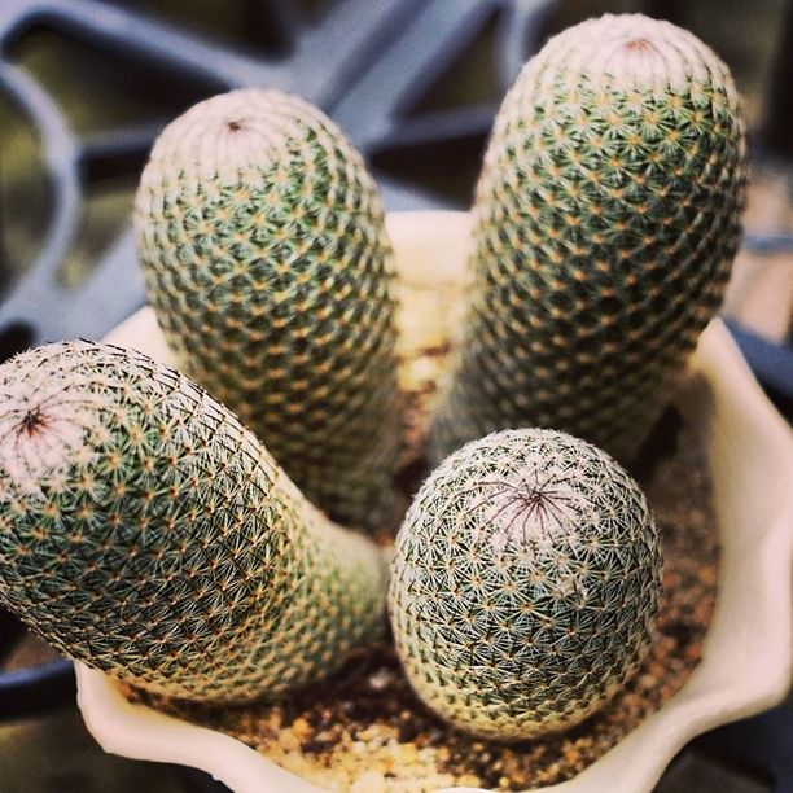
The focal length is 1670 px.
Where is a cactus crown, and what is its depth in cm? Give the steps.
Pixel: (597, 236)
Edges: (543, 423), (664, 22)
Apparent size = √((664 − 543)² + (423 − 22)²) = 419 px
Real size ≈ 6.8 cm
Distance from the camera = focal length × real size ÷ apparent size = 1670 × 6.8 ÷ 419 = 27.1 cm
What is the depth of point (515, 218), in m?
0.28
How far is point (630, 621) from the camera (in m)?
0.25
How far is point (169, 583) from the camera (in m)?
0.24
